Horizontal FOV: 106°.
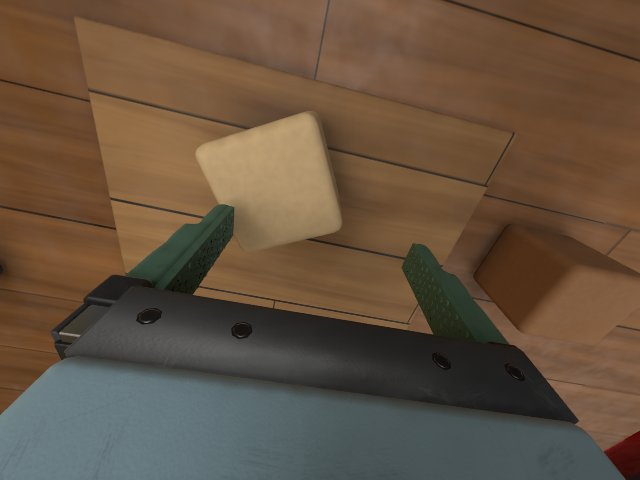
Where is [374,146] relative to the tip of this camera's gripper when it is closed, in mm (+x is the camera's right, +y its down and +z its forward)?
(49, -87, 73)

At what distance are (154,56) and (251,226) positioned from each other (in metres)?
0.166

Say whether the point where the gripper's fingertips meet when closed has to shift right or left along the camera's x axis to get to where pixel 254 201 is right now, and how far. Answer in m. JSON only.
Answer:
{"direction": "left", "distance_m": 0.045}

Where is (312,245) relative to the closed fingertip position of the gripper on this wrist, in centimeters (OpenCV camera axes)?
(-1.1, 0.7, 12.6)

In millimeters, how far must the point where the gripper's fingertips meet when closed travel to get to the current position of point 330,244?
125

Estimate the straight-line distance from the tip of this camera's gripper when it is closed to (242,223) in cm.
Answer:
5.8

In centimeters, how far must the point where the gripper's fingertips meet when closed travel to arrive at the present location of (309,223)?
1.9

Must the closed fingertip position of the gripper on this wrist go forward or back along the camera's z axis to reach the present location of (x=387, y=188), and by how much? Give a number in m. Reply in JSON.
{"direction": "forward", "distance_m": 0.092}

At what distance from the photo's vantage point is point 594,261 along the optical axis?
0.206 meters

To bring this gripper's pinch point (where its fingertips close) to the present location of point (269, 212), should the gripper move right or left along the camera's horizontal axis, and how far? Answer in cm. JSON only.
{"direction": "left", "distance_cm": 3.6}

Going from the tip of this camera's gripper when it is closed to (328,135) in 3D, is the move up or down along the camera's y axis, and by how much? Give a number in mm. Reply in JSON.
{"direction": "up", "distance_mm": 95}

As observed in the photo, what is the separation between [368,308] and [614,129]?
0.979 feet

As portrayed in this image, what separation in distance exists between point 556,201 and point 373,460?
0.330 meters

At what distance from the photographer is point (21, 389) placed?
43.8cm

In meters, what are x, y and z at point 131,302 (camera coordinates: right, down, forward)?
(-0.044, 0.015, 0.057)

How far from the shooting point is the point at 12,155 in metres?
0.240

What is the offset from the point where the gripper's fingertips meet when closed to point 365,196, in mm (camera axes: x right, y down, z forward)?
(45, -44, 97)

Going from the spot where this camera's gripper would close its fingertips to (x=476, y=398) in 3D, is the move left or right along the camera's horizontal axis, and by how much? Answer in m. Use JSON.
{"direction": "right", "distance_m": 0.033}

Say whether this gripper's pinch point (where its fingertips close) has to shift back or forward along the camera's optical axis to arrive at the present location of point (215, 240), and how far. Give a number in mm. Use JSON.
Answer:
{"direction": "back", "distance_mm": 34}

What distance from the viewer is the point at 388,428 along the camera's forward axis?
0.045m
